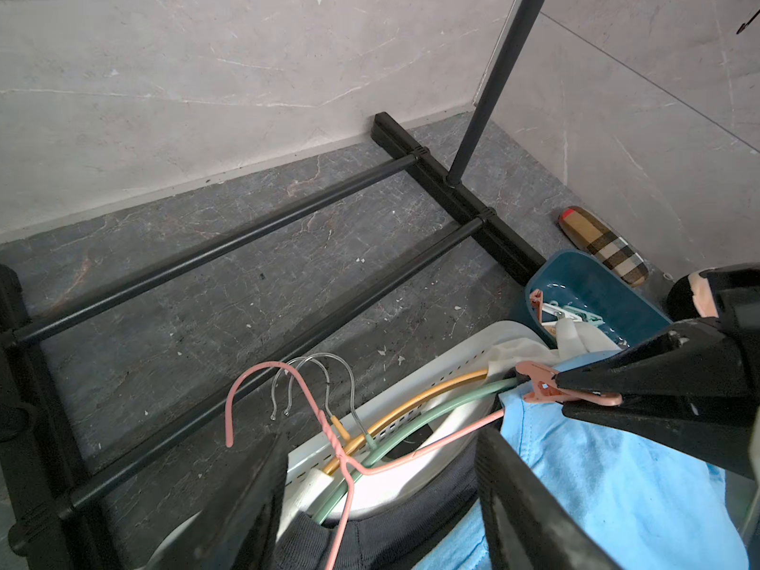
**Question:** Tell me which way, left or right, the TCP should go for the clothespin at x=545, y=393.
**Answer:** right

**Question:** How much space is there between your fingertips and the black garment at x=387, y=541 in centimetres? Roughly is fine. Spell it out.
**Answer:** sixteen centimetres

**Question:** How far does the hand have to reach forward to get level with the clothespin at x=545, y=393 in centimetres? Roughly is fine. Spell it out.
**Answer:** eight centimetres

